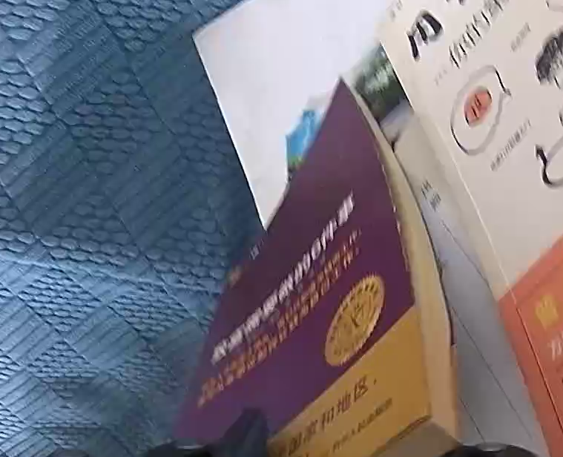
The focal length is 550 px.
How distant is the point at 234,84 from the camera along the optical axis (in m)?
0.357

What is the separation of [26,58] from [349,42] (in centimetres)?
20.6

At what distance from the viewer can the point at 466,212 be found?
163mm

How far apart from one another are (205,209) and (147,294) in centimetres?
10.0

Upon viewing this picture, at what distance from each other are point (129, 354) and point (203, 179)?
19.7 cm

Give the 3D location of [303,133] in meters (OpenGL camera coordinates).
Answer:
(0.012, 0.054, -0.313)

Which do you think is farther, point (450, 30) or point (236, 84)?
point (236, 84)

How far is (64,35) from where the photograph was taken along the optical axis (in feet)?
1.060

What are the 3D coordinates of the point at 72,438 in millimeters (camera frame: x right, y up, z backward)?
(-225, -213, -522)

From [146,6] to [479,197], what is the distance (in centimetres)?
27.1

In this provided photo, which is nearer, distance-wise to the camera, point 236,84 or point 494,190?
point 494,190

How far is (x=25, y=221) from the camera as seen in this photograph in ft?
1.183

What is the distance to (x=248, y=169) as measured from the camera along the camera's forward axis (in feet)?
1.179

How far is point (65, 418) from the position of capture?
0.508 metres

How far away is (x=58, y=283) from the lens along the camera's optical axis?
16.68 inches

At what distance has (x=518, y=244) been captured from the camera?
13.8cm

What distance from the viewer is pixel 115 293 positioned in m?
0.437

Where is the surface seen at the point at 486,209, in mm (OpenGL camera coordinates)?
(59, 6, -153)

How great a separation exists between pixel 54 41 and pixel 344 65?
0.188m

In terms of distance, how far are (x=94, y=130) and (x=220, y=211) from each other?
0.349 ft
